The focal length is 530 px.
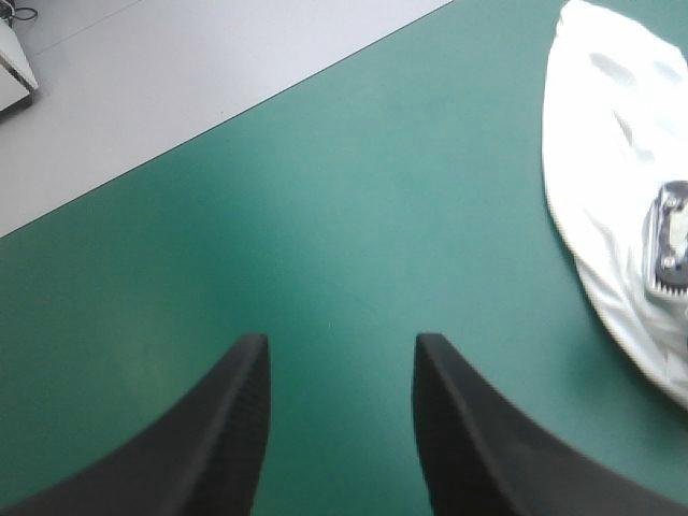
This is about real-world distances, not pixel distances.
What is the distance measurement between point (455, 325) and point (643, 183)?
21.4 cm

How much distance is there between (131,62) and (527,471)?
224.9 centimetres

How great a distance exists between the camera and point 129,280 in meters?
0.559

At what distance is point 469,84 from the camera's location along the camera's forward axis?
58.1 cm

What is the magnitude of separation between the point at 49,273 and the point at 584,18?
0.645 metres

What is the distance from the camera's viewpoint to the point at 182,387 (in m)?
0.492

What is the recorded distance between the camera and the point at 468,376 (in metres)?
0.096

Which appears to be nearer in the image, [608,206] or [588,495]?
[588,495]

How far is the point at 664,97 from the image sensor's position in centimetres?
52.1

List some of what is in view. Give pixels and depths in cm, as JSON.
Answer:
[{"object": "T-shirt", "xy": [613, 161], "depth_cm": 50.2}]

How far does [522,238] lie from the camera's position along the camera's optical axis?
488 millimetres

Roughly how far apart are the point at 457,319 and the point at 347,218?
149 millimetres

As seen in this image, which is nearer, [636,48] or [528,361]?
[528,361]

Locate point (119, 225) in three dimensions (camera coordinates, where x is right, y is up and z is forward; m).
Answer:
(-0.245, 0.007, 0.597)

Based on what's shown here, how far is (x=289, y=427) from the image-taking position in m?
0.456

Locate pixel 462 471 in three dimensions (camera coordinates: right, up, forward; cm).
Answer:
(1.9, -3.6, 8.1)

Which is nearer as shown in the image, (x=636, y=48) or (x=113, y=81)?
(x=636, y=48)

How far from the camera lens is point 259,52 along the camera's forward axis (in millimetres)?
1925
